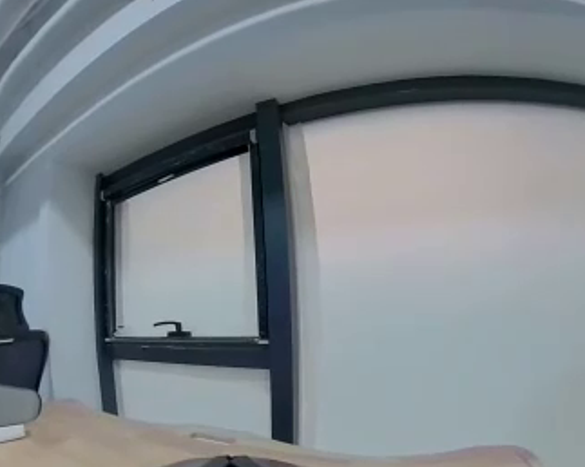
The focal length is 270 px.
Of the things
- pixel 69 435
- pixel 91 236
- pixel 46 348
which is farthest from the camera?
pixel 91 236

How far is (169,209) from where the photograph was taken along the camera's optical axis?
99.9cm

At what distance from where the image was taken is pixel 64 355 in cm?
73.5

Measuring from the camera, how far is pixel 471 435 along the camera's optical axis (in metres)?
0.595

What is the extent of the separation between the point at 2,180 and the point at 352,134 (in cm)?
162.4

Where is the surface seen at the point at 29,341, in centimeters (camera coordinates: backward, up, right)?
(-58.7, -28.5, -83.4)

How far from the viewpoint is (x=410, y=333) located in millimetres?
716

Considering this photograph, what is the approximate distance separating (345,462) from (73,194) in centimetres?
128.6

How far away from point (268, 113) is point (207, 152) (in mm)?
242

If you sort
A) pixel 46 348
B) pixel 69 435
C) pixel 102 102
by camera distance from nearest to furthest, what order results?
1. pixel 69 435
2. pixel 46 348
3. pixel 102 102

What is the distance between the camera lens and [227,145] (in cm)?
93.4

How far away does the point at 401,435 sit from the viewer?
2.114 ft

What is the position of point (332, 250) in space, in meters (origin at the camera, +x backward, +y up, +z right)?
(-0.828, -0.048, 0.118)

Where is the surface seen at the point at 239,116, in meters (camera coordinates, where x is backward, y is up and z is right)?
(-0.952, 0.405, -0.166)

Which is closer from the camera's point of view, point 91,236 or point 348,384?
point 348,384

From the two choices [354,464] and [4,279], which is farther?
[4,279]

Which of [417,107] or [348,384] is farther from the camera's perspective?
[417,107]

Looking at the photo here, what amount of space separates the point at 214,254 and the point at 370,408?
697mm

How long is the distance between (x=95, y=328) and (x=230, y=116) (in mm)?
968

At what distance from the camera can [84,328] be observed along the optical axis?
848 millimetres

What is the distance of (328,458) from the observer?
1.256ft

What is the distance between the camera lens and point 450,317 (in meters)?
0.701

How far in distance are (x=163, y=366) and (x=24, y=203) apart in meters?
0.964
